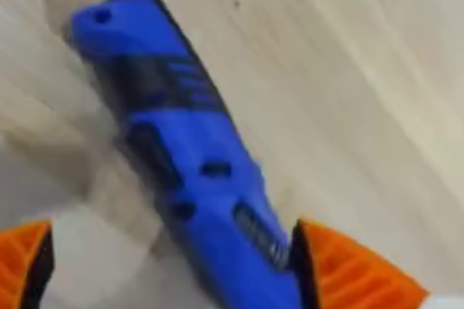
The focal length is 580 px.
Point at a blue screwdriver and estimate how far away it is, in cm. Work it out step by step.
Position in the image: (195, 195)
Edge pixels: (156, 201), (247, 154)
Apparent span = √((247 − 156)² + (201 − 154)²) = 102 px
True span ≈ 4.9 cm
Depth = focal length × true span / apparent span = 580 × 4.9 / 102 = 27.9 cm
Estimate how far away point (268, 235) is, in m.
0.276
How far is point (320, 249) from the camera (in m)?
0.163
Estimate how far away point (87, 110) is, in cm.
27.0
